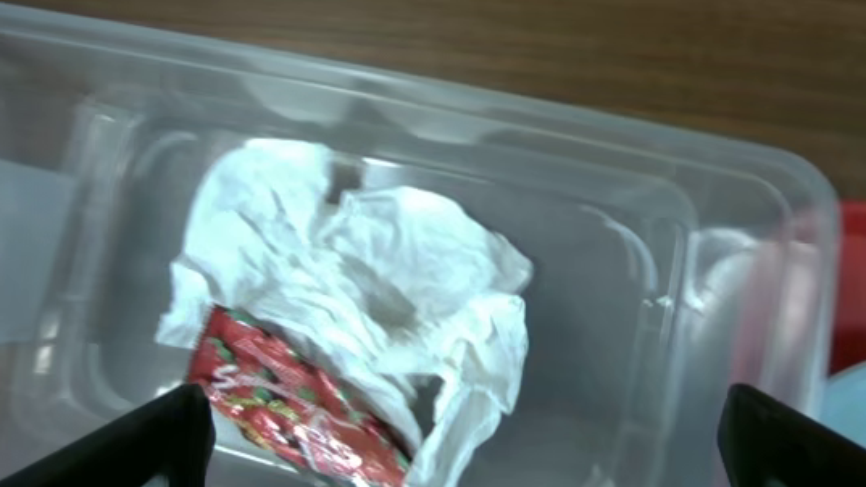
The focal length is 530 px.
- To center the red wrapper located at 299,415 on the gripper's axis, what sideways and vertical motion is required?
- Left 7.8 cm, then down 11.3 cm
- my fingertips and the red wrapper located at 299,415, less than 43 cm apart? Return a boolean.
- True
